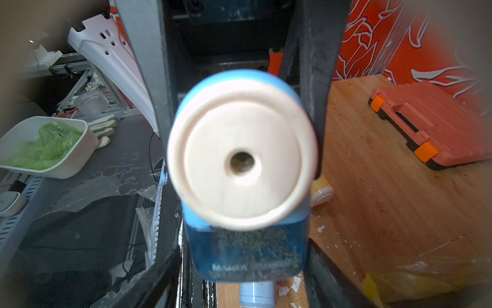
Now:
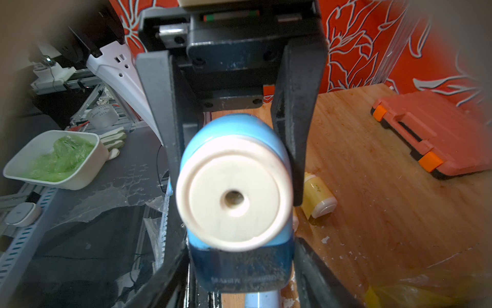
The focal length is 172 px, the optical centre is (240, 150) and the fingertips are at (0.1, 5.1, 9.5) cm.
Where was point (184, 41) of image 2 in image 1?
out of view
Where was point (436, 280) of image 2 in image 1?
[434, 266]
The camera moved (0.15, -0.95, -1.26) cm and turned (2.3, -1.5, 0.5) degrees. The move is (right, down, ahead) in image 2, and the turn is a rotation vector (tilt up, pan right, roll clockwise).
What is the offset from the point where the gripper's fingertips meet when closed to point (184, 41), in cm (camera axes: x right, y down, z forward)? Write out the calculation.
Match in image 1: out of view, so can't triangulate
Depth: about 10.2 cm
Right of the camera: about -3.3 cm
Down from the camera: about -6.0 cm
Offset = (right, down, depth) - fingertips = (-3.3, -6.0, 10.2) - (0.1, 5.1, 9.5) = (-3.4, -11.1, 0.7) cm
Between the fingers? no
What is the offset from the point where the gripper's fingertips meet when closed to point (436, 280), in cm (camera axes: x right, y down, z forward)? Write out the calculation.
Match in image 1: (434, 266)
Lens distortion: small
Without the rotation = (434, 266) rotated by (-2.3, 1.5, -0.5) degrees = (452, 278)
Shift in x = 452 - 436 = 16 px
Pixels from centre = 452 - 240 = 212 px
Depth = (focal length * move right - pixels from centre * move ahead) / shift = (172 * 0.15 - 212 * (-1.26)) / 16 = (25.8 - (-267.12)) / 16 = 292.92 / 16 = 18.3 cm
Right of the camera: about 20.8 cm
Down from the camera: about 12.9 cm
Offset = (right, down, depth) - fingertips = (20.8, 12.9, 18.3) - (0.1, 5.1, 9.5) = (20.7, 7.8, 8.8) cm
Between the fingers? no
